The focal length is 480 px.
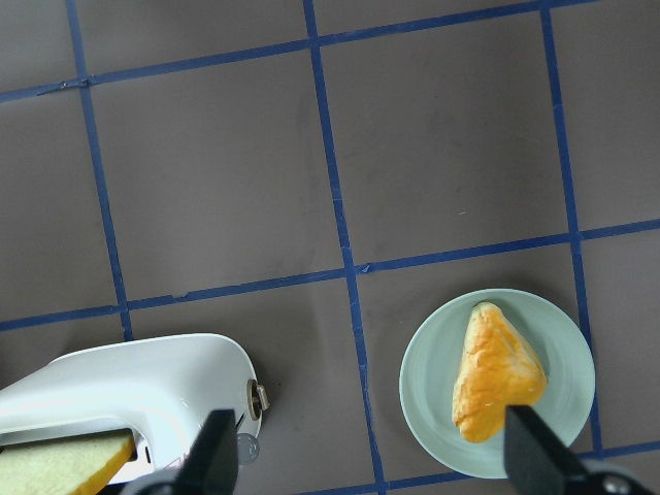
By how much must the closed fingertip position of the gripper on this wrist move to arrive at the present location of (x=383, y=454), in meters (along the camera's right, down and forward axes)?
(0.040, 0.167, 0.354)

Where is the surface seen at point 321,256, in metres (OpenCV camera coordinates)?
(-0.016, 0.013, 0.500)

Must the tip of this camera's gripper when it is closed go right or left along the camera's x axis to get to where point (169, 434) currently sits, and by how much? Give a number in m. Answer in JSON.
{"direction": "left", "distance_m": 0.132}

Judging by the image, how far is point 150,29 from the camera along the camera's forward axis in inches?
19.05

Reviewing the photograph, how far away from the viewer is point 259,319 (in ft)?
1.658

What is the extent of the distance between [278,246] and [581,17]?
0.385 meters

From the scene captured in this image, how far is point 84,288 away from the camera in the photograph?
50.7 cm

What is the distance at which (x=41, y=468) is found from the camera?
32.6cm

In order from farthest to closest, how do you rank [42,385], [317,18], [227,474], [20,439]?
[317,18] > [42,385] > [20,439] > [227,474]

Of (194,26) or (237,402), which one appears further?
(194,26)

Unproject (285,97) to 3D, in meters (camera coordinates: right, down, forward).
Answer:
(-0.052, -0.150, 0.487)

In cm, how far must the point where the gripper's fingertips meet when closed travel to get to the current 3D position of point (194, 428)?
23.7

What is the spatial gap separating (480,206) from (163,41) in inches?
14.39

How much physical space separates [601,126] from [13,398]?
58.4 centimetres

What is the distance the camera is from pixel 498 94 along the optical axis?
1.587 feet

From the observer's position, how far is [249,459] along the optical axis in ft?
1.197

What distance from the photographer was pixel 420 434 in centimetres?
48.8

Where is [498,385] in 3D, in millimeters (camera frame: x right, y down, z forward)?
(156, 135, 457)

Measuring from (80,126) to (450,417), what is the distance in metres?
0.492

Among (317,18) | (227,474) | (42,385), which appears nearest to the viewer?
(227,474)

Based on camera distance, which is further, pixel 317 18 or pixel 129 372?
pixel 317 18

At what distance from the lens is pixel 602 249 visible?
494 millimetres

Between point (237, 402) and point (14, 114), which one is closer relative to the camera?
point (237, 402)

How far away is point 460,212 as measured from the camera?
494 mm

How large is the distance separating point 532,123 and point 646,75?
4.87 inches

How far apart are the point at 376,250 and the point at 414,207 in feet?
0.191

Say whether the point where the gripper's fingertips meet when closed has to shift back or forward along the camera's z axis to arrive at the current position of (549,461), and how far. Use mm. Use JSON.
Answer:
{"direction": "back", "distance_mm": 43}
